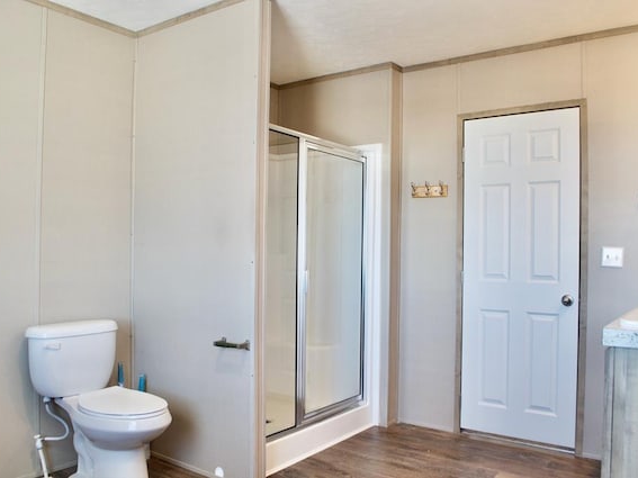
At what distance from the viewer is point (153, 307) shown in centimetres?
313

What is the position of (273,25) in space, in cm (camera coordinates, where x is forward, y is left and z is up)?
(307, 25, 118)

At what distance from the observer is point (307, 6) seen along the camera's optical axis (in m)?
2.82

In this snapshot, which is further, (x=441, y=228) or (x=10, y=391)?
(x=441, y=228)

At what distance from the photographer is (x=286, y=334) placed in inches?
131

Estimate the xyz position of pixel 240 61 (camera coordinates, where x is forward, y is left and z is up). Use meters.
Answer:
(2.79, 0.39, 0.89)

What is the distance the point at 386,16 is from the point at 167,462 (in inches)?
105

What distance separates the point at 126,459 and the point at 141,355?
0.79 meters

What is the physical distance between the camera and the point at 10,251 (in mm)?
2689

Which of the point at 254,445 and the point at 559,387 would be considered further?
the point at 559,387

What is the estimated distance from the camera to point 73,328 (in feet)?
8.90

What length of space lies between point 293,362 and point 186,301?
0.76m

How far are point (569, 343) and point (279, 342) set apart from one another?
5.51ft

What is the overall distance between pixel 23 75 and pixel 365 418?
2793 millimetres

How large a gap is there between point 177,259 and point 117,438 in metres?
0.98

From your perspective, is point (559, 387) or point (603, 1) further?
point (559, 387)

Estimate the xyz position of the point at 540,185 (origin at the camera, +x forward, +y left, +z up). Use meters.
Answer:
(3.27, -1.31, 0.32)

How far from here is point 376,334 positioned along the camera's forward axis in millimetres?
3728

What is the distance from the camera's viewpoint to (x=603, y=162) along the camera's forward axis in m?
3.09

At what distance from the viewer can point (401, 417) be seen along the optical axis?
12.3 ft

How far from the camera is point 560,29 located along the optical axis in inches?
121
